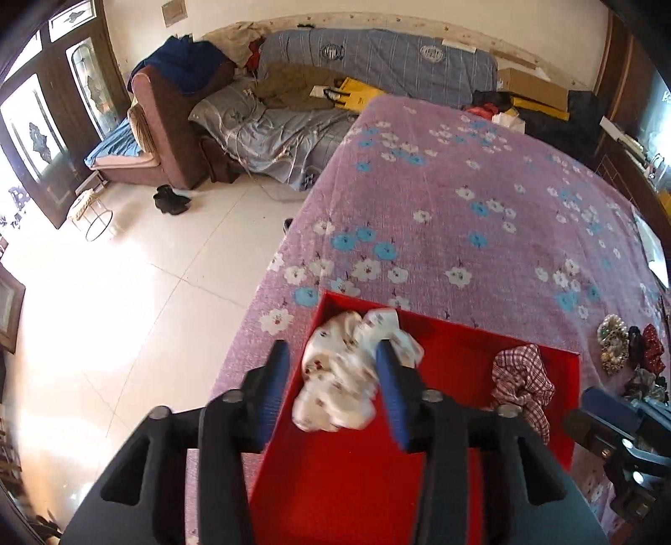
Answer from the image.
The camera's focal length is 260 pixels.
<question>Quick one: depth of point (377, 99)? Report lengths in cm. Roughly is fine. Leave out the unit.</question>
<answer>44</answer>
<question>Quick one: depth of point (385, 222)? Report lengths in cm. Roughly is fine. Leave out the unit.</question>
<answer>26</answer>
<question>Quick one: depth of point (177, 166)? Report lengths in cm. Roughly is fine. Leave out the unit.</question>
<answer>126</answer>
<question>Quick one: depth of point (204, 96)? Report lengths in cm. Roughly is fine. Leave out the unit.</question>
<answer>110</answer>
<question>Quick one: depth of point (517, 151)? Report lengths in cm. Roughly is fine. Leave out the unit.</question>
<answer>36</answer>
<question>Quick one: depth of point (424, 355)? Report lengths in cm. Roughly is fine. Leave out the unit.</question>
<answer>18</answer>
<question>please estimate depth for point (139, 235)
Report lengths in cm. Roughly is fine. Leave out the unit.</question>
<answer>133</answer>
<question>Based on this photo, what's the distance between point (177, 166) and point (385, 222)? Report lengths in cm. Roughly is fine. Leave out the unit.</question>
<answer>157</answer>
